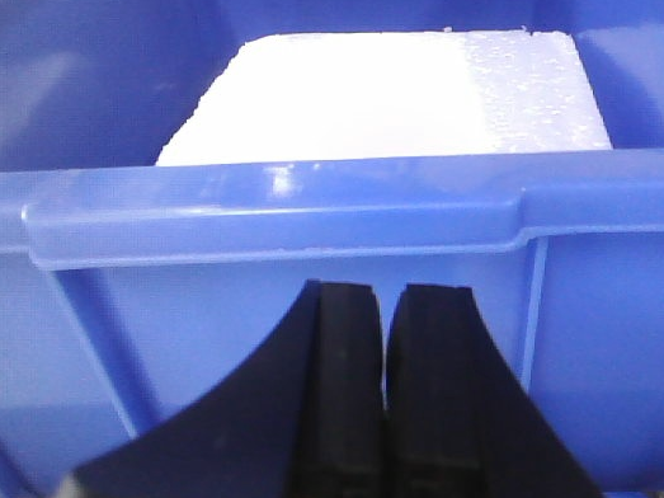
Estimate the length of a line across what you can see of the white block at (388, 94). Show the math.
Physical size ≈ 24.3 cm
Edge pixels: (201, 101), (589, 87)
Apparent size = sqrt((589 - 201)^2 + (101 - 87)^2) = 388 px
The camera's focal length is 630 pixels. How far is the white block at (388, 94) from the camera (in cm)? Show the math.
Depth = focal length * physical size / apparent size = 630 * 24.3 / 388 = 39.5 cm
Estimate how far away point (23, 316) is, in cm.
19.2
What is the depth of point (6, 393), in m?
0.22
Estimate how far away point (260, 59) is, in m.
0.45
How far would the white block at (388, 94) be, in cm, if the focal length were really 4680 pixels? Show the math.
Depth = focal length * physical size / apparent size = 4680 * 24.3 / 388 = 293.1 cm
